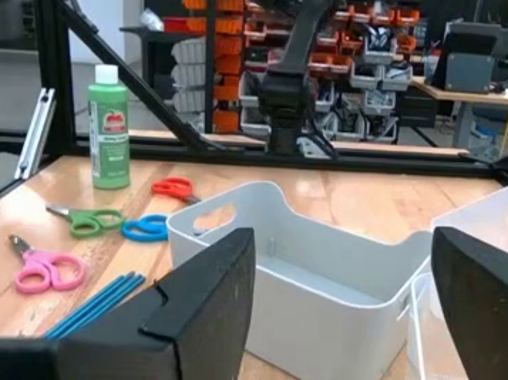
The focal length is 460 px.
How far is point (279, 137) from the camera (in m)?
0.75
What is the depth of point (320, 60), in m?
2.29
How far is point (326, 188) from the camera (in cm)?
67.9
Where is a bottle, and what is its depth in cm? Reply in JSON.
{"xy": [107, 93], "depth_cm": 58.7}
